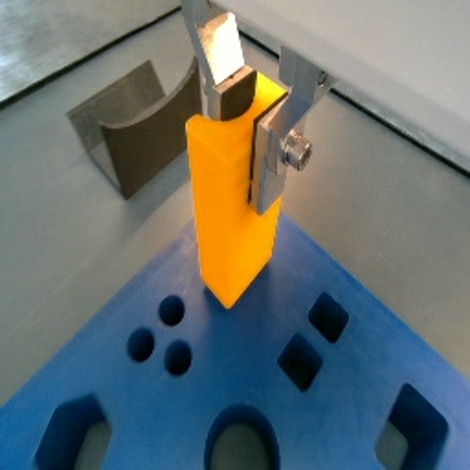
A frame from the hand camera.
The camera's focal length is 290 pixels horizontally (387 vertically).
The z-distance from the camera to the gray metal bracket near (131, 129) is 28 cm.
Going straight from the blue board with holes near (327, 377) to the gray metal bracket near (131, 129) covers 24 cm.
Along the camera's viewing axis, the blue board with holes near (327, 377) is 18 cm out.
